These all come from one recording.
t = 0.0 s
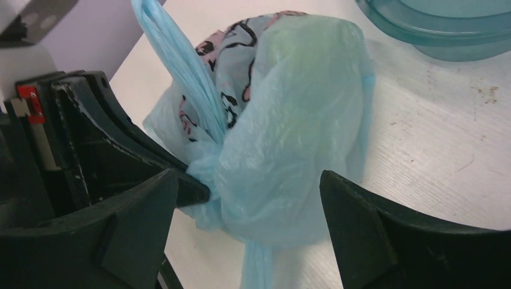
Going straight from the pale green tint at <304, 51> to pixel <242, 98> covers 6.1 cm.
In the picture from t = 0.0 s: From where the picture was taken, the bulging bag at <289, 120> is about 17.6 cm away.
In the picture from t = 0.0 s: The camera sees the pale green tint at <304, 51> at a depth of 18.3 cm.
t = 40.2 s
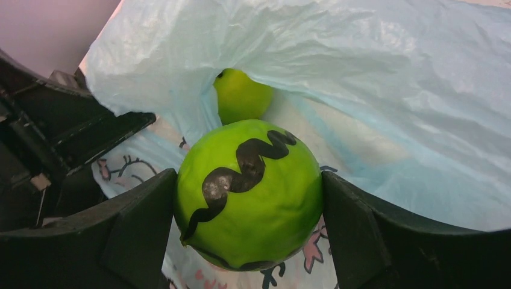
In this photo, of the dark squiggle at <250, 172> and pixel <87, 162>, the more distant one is pixel <87, 162>.
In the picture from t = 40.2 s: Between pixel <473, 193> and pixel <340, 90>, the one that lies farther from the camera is pixel <340, 90>.
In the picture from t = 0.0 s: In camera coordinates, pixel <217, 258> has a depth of 29.8 cm.
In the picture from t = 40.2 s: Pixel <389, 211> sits 8.6 cm from the camera.
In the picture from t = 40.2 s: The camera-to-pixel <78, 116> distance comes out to 19.3 cm.
